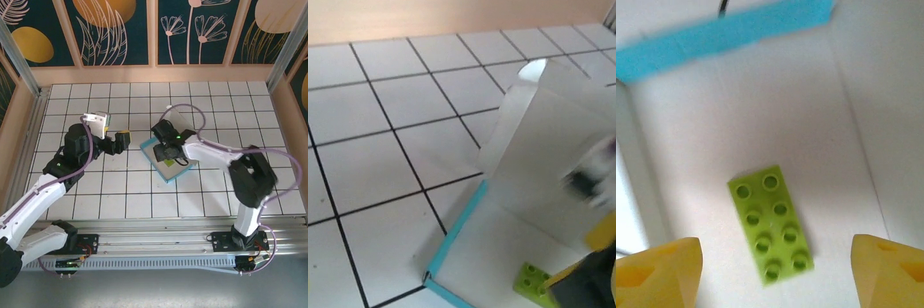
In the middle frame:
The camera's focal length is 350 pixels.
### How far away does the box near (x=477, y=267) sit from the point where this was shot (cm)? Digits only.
35.8

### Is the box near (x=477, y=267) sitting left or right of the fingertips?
right

